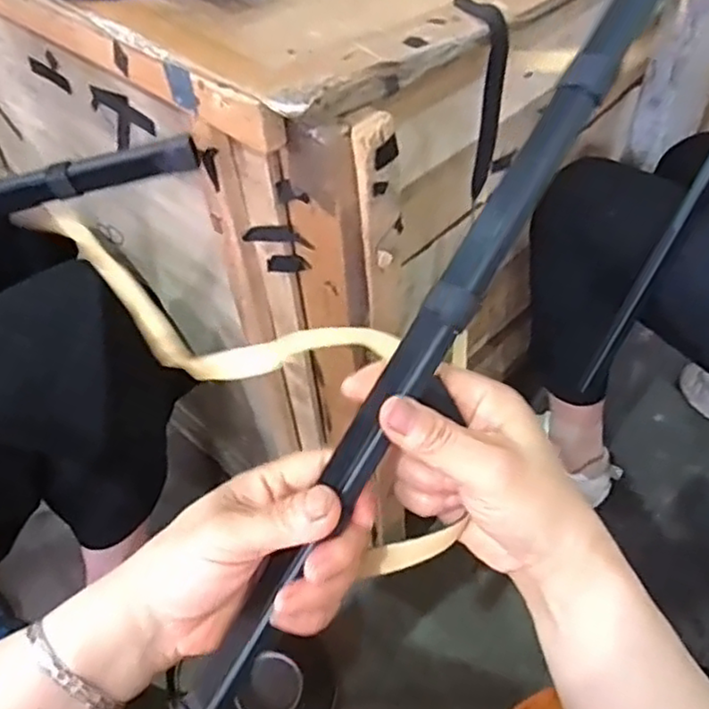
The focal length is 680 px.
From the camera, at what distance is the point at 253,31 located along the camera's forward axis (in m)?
0.440

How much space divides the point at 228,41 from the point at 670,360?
2.847ft

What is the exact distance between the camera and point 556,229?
0.749 metres

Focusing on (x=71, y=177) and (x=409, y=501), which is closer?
(x=409, y=501)

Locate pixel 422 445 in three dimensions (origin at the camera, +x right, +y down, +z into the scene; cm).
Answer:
(2.9, 3.9, 28.5)

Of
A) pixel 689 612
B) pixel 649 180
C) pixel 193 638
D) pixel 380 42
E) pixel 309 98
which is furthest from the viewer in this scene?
pixel 689 612

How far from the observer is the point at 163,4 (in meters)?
0.474

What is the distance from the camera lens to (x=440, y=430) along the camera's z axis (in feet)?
0.942

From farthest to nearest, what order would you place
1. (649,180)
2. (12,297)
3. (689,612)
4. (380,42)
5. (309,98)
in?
(689,612) > (649,180) > (12,297) > (380,42) > (309,98)

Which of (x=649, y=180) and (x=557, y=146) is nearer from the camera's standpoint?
(x=557, y=146)

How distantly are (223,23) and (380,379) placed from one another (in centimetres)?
28.1

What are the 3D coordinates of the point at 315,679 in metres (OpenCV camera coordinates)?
(-0.045, 0.381, 0.762)

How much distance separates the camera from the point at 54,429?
1.816ft

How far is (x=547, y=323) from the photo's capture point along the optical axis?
807 millimetres

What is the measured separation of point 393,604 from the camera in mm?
820

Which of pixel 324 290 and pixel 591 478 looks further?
pixel 591 478

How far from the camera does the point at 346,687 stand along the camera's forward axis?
2.479ft

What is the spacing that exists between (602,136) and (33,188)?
74.3 cm

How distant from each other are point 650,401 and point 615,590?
82.7 centimetres

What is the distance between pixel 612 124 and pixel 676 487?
0.494 meters

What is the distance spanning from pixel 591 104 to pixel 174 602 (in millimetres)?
280

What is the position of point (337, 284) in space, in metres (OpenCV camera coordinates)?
(-0.013, -0.050, 0.507)

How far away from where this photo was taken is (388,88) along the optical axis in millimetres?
436
